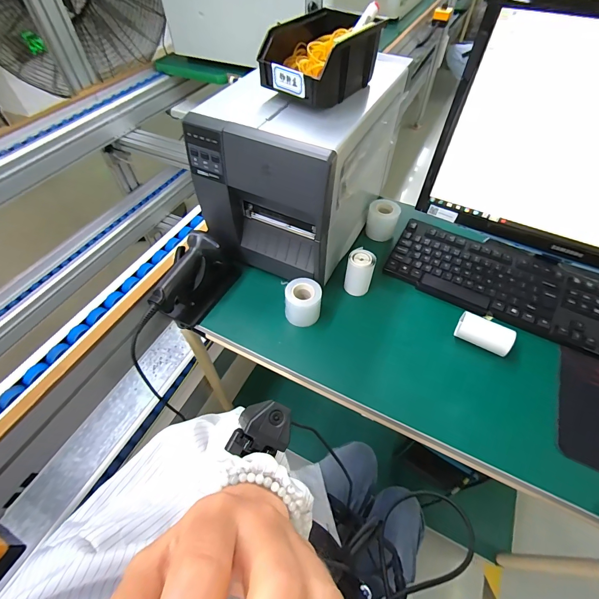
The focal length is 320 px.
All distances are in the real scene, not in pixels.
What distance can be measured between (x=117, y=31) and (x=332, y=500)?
183.6 cm

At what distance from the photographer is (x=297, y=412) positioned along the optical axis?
1027 mm

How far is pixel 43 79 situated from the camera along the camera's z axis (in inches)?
46.76

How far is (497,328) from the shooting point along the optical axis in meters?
0.509

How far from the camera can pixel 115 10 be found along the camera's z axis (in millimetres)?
1293

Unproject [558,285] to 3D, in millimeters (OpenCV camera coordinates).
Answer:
(452, -25, 566)

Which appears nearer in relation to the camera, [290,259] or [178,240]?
[290,259]

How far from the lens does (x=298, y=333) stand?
0.575 m

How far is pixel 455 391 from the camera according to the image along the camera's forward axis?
0.501 m

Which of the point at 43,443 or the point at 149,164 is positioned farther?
the point at 149,164

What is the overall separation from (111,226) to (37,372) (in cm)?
91.4

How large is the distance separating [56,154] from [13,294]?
0.424 m

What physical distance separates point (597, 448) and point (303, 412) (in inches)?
28.21

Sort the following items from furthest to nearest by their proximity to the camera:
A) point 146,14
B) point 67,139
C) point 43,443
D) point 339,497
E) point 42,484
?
point 146,14 → point 67,139 → point 42,484 → point 339,497 → point 43,443

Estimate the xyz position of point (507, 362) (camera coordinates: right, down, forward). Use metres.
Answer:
(0.333, 0.100, 0.520)

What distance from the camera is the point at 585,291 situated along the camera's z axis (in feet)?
1.816

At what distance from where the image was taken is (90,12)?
48.12 inches

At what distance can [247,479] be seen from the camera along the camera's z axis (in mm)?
210

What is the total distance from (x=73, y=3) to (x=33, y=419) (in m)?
1.507

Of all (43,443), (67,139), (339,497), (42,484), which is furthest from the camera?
(67,139)

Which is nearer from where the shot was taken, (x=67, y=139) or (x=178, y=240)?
(x=178, y=240)

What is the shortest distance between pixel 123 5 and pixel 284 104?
55.88 inches

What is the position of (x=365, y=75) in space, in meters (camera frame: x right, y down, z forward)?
(0.100, -0.338, 0.491)
